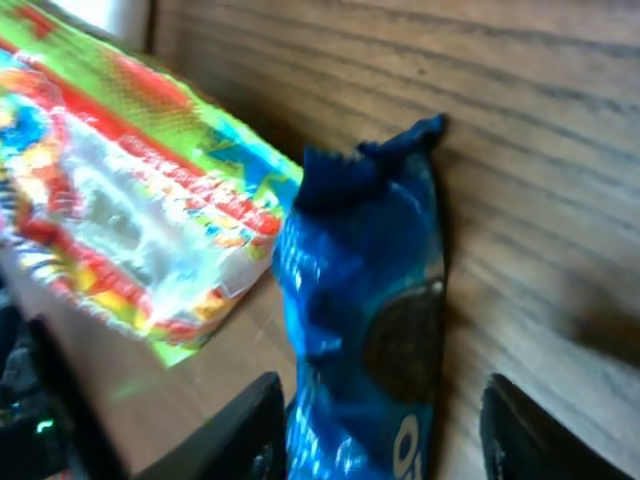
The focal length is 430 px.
Report the depth value at the blue Oreo pack located at <359, 254>. Give it in millimeters. Answer: about 104 millimeters
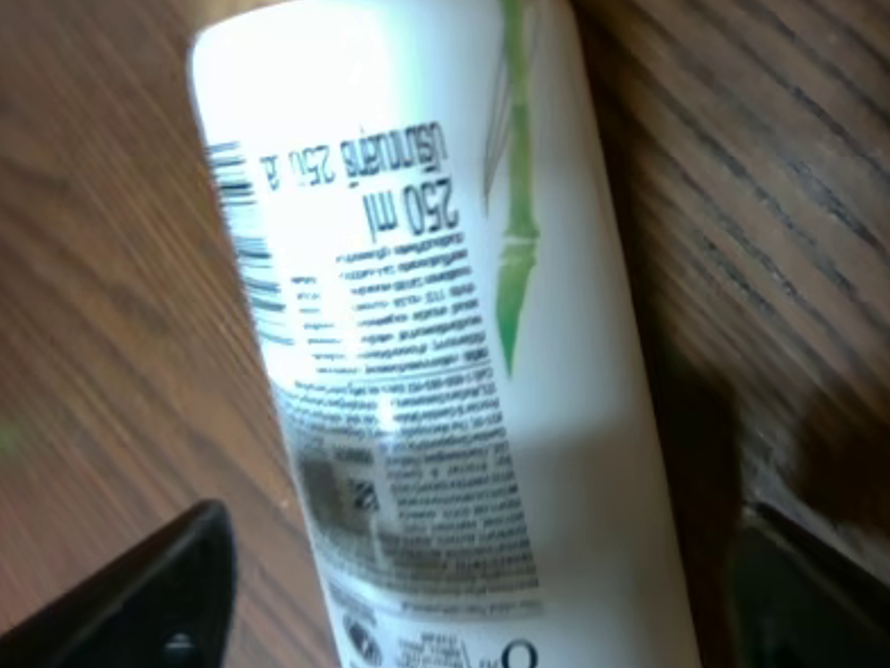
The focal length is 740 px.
Report the depth value at the barcode located at <271, 296>. Give it in millimeters. Answer: about 97 millimeters
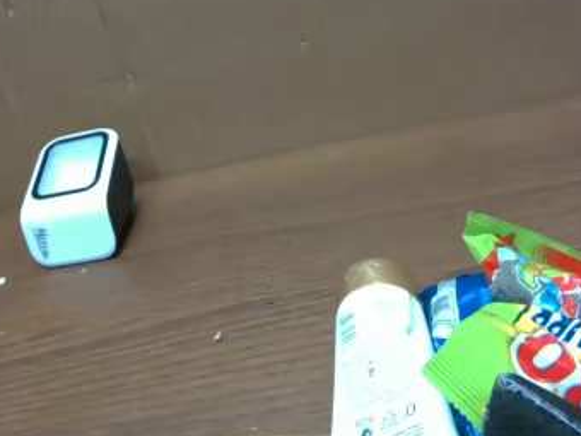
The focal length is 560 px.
Report the depth value at the packet located at <544, 276>. Give it in millimeters. Answer: about 267 millimeters
